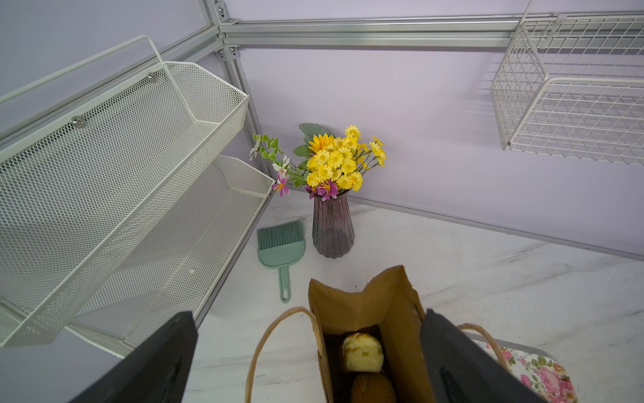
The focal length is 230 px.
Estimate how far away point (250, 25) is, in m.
0.43
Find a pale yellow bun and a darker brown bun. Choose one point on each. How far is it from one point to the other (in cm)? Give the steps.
Pale yellow bun: at (363, 352), depth ≈ 35.0 cm
Darker brown bun: at (374, 388), depth ≈ 33.8 cm
Difference in the image plane ≈ 4.6 cm
Depth difference = 35.0 − 33.8 = 1.2 cm
Straight-line distance = √(difference in the image plane² + depth difference²) = √(4.6² + 1.2²) = 4.8 cm
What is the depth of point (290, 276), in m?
0.53
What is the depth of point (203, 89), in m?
0.36
